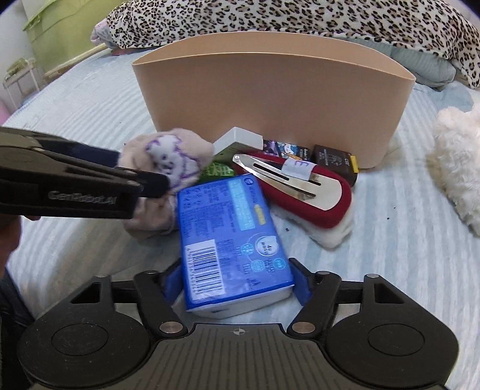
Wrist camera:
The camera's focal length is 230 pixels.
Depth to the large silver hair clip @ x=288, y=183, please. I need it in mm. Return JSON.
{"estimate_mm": 168}
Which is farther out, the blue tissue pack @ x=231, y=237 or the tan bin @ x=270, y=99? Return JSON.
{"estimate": "tan bin"}
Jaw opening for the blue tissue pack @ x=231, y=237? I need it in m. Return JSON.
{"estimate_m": 0.062}
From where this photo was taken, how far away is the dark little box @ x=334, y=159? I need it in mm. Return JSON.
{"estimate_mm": 190}
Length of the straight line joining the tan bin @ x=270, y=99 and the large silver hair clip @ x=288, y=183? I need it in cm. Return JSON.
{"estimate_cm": 7.4}
